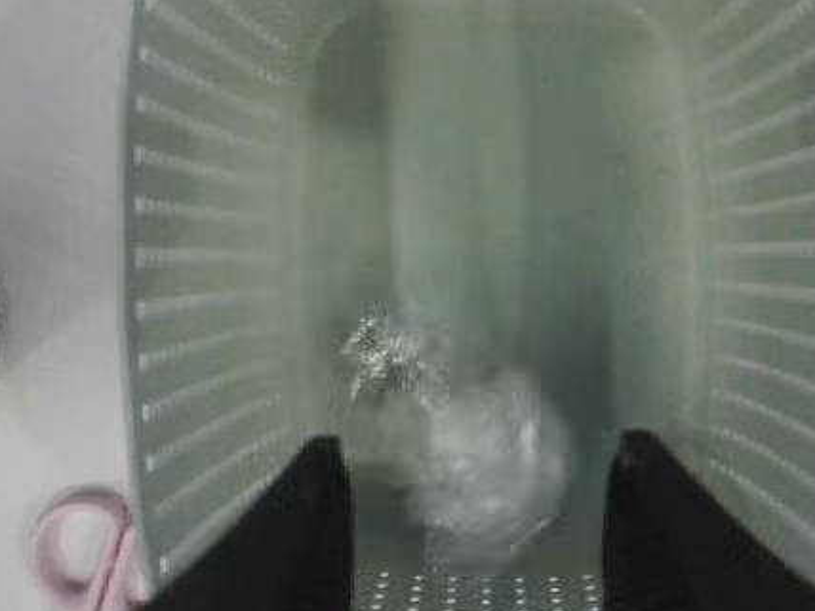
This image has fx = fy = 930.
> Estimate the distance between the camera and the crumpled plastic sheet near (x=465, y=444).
285 mm
